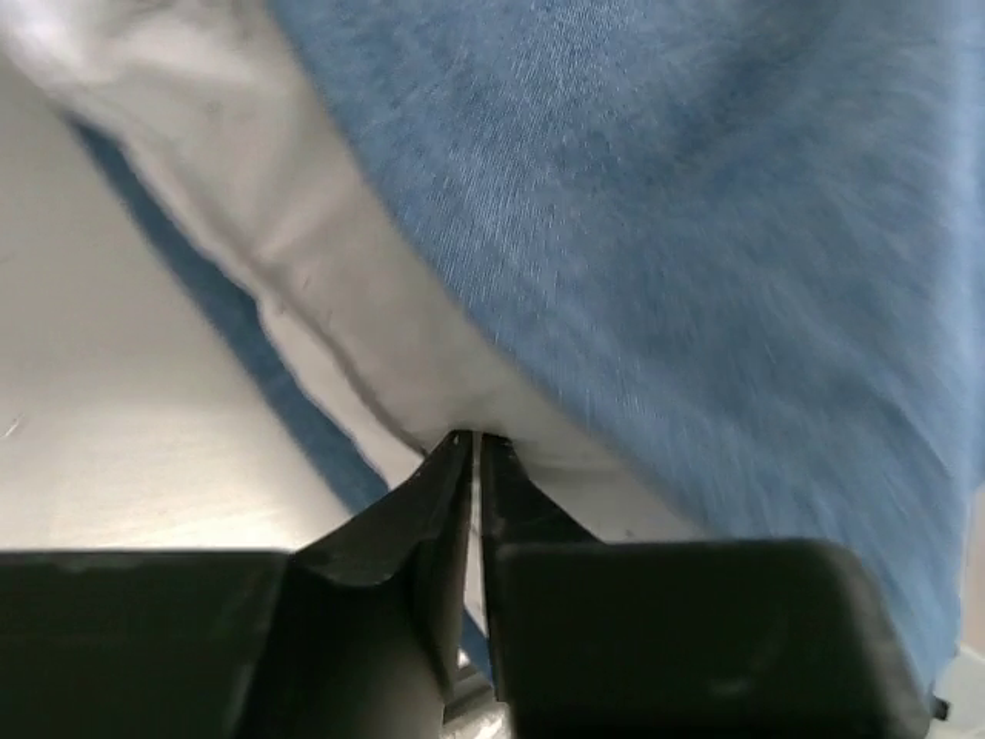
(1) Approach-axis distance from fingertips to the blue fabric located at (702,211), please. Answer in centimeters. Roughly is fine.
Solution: 5 cm.
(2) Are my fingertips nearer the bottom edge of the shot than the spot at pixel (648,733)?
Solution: No.
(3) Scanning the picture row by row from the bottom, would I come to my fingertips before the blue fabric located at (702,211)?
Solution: Yes.
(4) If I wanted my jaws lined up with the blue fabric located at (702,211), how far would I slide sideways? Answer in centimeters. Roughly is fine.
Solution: 6 cm to the right.
